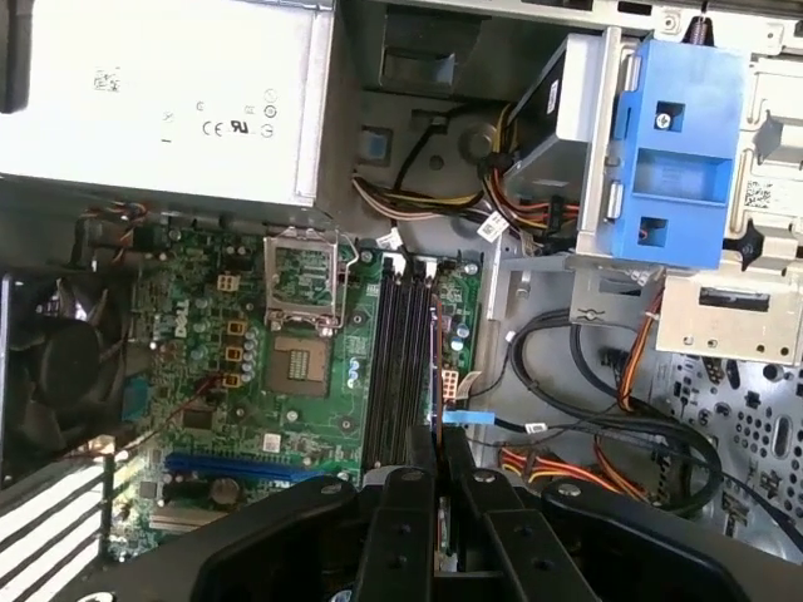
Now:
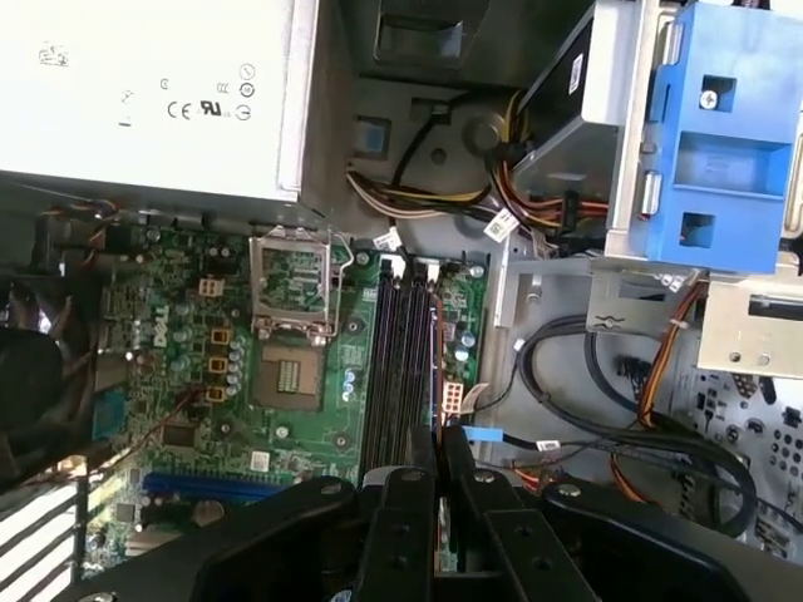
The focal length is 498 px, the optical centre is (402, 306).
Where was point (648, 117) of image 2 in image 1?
[612, 135]
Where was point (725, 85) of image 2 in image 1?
[676, 109]
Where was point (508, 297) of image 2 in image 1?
[500, 293]
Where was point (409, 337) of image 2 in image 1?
[409, 329]
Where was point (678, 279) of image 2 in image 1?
[644, 274]
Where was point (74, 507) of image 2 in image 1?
[101, 484]
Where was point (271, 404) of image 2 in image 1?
[282, 390]
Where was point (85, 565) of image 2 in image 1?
[111, 537]
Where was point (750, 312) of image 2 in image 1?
[701, 302]
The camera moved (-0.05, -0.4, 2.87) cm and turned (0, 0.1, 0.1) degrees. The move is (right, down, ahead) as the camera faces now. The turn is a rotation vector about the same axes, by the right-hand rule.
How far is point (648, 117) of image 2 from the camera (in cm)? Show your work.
Match in image 1: (612, 135)
Lens distortion: small
Without the rotation = (612, 135) rotated by (0, -0.1, -0.1) degrees = (611, 135)
Parallax in x = 611 - 648 = -37 px
Pixels from centre = 611 - 402 = 209 px
Depth = (focal length · move right - pixels from centre · move ahead) / parallax = (498 · (-0.05) - 209 · 2.87) / (-37) = (-24.9 - 599.83) / (-37) = -624.73 / (-37) = 16.9 cm
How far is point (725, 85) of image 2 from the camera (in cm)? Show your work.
Match in image 1: (676, 109)
Lens distortion: small
Without the rotation = (676, 109) rotated by (0, -0.1, -0.1) degrees = (675, 109)
Parallax in x = 675 - 725 = -50 px
Pixels from centre = 675 - 402 = 273 px
Depth = (focal length · move right - pixels from centre · move ahead) / parallax = (498 · (-0.05) - 273 · 2.87) / (-50) = (-24.9 - 783.51) / (-50) = -808.41 / (-50) = 16.2 cm
